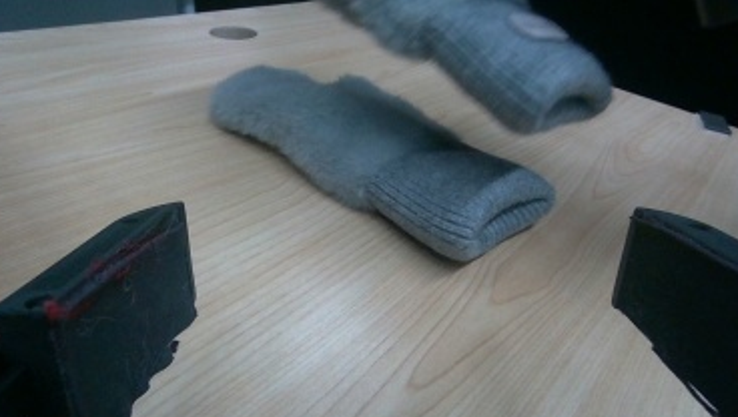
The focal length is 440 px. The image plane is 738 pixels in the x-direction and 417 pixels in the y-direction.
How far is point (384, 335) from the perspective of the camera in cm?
17.0

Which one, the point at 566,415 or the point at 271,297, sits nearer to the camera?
the point at 566,415

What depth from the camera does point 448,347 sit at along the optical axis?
168mm

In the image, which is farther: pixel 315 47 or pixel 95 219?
pixel 315 47

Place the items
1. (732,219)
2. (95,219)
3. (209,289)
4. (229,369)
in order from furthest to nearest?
(732,219) > (95,219) > (209,289) > (229,369)

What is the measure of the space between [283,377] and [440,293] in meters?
0.077

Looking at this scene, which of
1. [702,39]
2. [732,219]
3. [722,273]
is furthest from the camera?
[702,39]

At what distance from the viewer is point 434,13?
19.4cm

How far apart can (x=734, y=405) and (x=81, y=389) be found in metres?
0.096

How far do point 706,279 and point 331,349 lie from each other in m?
0.121

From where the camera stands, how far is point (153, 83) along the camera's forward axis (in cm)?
34.0

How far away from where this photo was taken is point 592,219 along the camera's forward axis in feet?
0.826

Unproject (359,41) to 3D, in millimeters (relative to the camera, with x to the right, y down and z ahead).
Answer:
(-11, -191, 494)

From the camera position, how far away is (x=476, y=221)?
194 mm

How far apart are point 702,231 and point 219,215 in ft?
0.639

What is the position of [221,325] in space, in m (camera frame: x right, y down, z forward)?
(-0.056, 0.045, 0.165)

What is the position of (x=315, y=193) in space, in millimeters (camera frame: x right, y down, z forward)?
(-30, -8, 243)

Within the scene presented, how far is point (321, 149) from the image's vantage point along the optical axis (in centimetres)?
24.6

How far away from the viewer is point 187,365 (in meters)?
0.150

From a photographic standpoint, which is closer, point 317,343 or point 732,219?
point 317,343

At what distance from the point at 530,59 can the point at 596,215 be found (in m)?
0.120

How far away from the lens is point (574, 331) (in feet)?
0.597

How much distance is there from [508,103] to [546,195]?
2.65 inches
